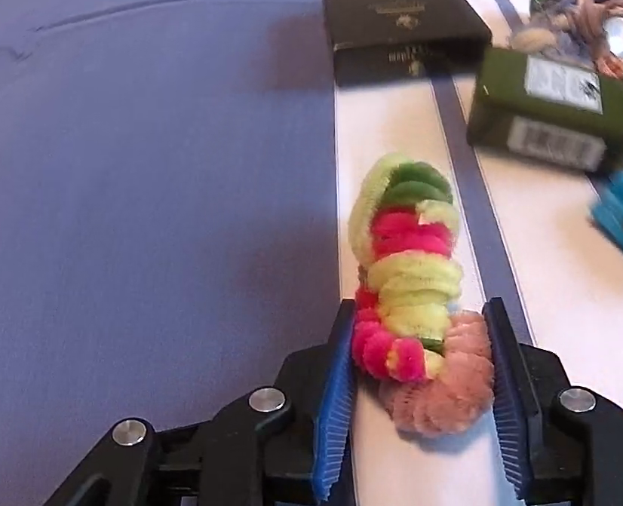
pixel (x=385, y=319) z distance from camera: 10.9 centimetres
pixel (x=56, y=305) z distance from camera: 14.1 centimetres
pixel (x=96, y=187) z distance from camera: 17.0 centimetres
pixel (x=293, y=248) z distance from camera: 14.5 centimetres
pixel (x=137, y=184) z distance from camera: 16.8 centimetres
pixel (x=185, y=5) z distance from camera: 25.2 centimetres
